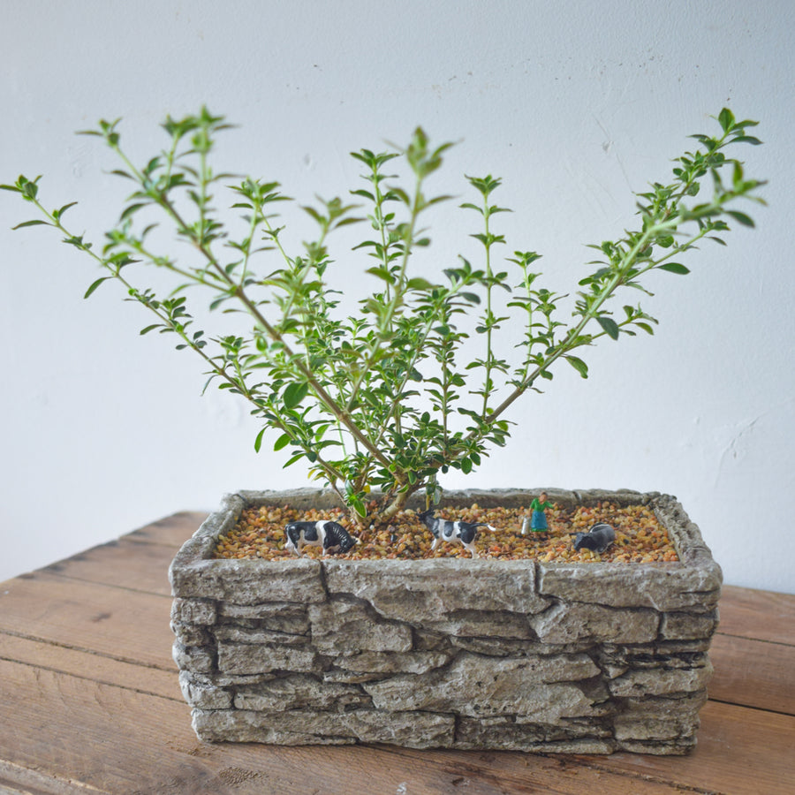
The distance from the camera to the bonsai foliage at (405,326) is 41.7 cm.
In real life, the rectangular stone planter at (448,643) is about 19.0 cm long.
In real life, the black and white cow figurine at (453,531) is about 2.9 cm long.
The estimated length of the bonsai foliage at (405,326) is 28.1 cm.
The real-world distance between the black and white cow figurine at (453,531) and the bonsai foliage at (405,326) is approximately 8.2 cm.
